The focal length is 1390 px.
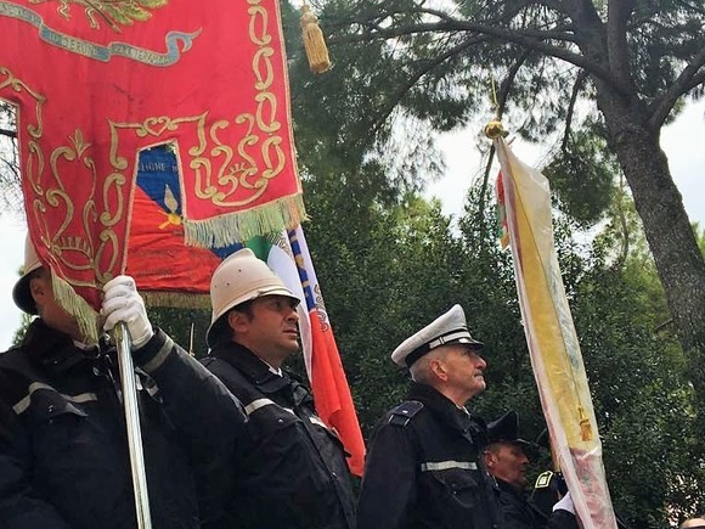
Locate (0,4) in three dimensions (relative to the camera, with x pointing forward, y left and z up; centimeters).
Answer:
(373, 96, 71)

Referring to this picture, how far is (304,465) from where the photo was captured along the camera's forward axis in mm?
3914

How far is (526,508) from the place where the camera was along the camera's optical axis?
226 inches

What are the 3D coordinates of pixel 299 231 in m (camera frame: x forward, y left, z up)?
(6.87, 0.26, 0.16)

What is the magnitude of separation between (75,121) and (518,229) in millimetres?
2970

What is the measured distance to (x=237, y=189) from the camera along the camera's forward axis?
161 inches

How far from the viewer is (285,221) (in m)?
4.12

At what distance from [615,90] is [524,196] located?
8.25 metres

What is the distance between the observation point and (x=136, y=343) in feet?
11.6

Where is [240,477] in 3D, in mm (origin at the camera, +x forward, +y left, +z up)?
(3887, 315, -597)

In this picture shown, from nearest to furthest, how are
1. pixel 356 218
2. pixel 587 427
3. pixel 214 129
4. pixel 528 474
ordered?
pixel 214 129 < pixel 587 427 < pixel 528 474 < pixel 356 218

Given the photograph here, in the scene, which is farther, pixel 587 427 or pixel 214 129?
pixel 587 427

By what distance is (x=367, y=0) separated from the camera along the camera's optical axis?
46.5ft

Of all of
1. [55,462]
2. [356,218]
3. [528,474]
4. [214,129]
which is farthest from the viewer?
[356,218]

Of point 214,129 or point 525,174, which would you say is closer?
point 214,129

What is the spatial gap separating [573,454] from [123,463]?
2768 mm

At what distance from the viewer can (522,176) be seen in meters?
6.38

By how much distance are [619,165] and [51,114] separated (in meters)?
12.8

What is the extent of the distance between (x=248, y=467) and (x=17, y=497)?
2.77 ft

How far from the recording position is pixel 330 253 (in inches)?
582

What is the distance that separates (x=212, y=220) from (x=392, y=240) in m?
11.4

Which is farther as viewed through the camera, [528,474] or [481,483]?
[528,474]

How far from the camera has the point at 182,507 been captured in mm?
3462
